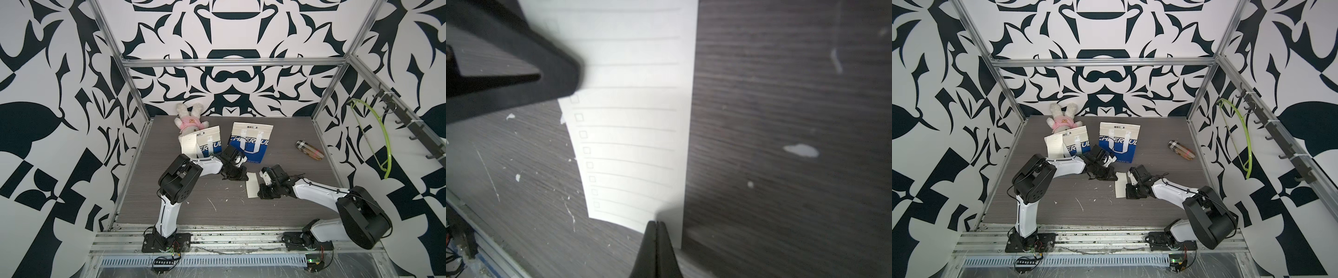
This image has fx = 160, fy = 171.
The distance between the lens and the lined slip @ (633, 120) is 81 millimetres.
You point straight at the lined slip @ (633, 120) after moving 15 millimetres left and 60 millimetres up.
